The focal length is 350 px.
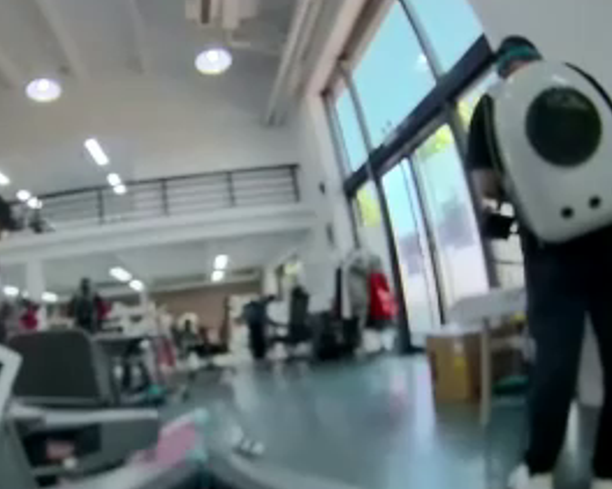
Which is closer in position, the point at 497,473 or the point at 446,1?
the point at 497,473

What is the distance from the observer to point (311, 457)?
1649mm

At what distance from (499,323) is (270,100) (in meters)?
5.543

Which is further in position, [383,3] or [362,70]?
[362,70]

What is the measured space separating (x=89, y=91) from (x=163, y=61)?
155.6cm

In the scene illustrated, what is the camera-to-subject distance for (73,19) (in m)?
4.455

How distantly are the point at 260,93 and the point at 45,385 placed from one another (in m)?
6.809

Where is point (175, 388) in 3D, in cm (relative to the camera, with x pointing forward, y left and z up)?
(355.6, 144.5, -164.9)

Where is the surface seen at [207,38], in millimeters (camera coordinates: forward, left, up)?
(5634, 1540, 3689)

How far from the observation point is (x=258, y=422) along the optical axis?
233.5cm

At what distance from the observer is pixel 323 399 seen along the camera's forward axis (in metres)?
2.842

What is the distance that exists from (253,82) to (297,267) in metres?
3.840

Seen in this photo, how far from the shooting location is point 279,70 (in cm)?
560.0

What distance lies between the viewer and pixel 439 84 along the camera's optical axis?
338.9 centimetres

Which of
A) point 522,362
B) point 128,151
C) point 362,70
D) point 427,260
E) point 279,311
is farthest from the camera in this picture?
point 279,311

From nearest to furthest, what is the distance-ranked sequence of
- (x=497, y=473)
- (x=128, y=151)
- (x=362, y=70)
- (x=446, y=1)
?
(x=497, y=473) < (x=446, y=1) < (x=362, y=70) < (x=128, y=151)

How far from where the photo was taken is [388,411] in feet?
7.667

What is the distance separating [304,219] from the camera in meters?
6.516

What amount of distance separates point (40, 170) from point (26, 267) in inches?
79.98

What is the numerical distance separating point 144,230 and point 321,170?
3.180m

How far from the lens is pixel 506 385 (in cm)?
213.1

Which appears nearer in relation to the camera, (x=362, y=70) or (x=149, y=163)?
(x=362, y=70)

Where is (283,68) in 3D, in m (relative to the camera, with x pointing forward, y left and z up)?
(5.506, 0.254, 2.853)
